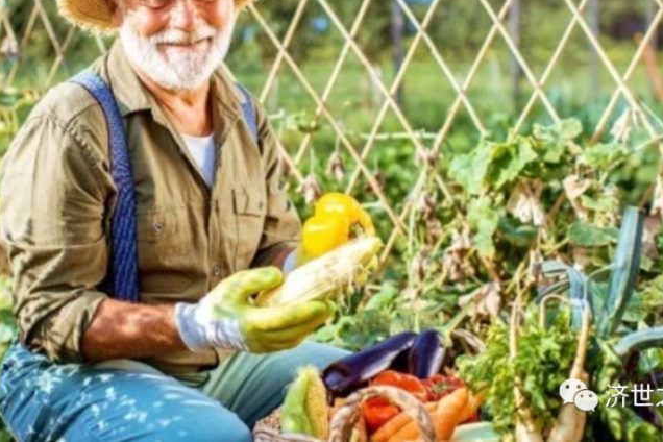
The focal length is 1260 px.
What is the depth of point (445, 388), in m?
2.307
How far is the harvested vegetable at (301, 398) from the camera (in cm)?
216.2
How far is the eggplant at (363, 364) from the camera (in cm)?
239.5
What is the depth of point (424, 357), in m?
2.477
